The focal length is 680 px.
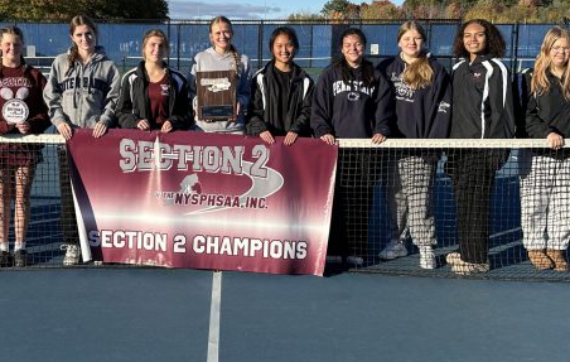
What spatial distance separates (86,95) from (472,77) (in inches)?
118

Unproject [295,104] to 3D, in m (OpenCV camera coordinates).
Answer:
(0.08, -0.61, 5.33)

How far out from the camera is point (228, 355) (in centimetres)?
390

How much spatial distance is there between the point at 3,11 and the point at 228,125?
161ft

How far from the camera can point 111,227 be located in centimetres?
523

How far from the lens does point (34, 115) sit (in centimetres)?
515

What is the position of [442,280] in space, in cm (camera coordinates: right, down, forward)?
(118, 75, 538)

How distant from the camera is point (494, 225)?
716cm

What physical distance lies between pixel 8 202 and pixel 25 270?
1.82ft

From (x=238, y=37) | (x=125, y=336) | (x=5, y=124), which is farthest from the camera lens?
(x=238, y=37)

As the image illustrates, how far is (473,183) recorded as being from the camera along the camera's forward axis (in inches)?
214

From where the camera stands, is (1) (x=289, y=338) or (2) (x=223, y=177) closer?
(1) (x=289, y=338)

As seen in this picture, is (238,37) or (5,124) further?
(238,37)

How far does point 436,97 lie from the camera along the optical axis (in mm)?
5383

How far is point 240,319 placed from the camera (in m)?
4.41

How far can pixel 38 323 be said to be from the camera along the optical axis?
13.8ft

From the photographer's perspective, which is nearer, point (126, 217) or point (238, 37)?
point (126, 217)

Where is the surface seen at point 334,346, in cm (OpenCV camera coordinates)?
(28, 96, 411)

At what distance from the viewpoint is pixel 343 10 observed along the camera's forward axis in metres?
67.4

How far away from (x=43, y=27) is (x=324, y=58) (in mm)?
13039

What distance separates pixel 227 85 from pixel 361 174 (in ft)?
4.22

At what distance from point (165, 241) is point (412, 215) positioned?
6.54ft

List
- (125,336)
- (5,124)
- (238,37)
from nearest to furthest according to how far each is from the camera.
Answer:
(125,336)
(5,124)
(238,37)
